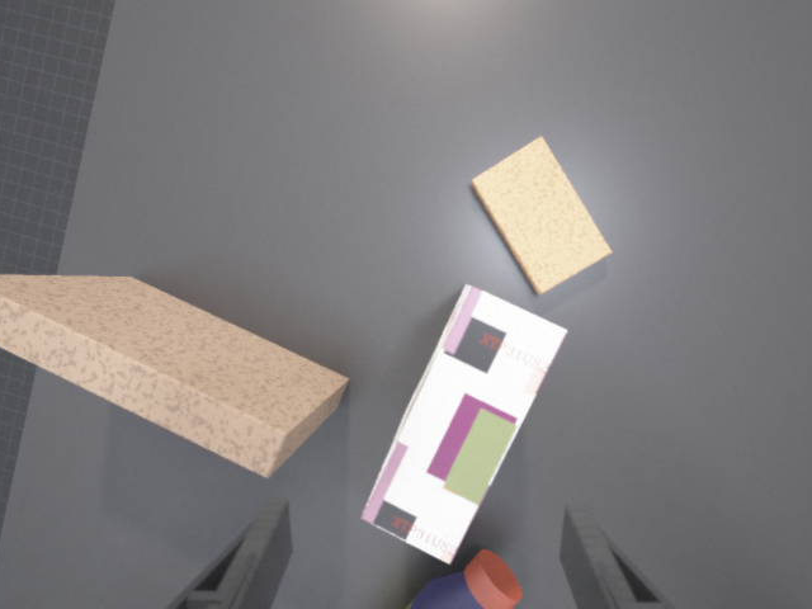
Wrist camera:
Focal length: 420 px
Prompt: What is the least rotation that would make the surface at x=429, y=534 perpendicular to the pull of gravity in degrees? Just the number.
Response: 0

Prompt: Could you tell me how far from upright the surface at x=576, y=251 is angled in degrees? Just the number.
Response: 90

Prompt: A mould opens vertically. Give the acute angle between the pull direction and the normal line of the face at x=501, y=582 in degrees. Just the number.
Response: 89

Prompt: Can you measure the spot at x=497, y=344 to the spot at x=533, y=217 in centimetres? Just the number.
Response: 12.2

